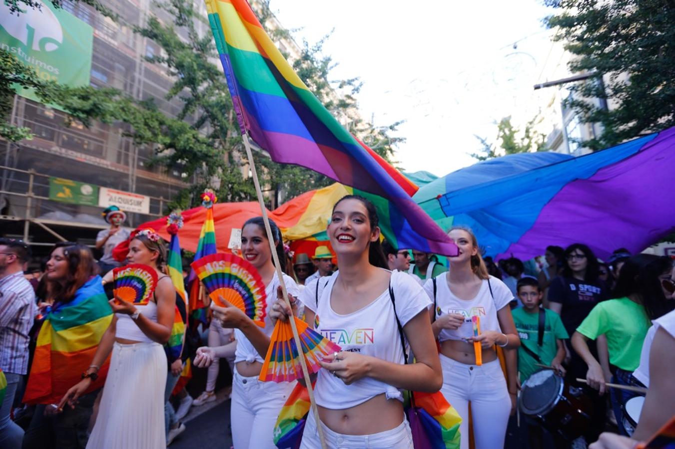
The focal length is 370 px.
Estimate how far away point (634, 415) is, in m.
2.01
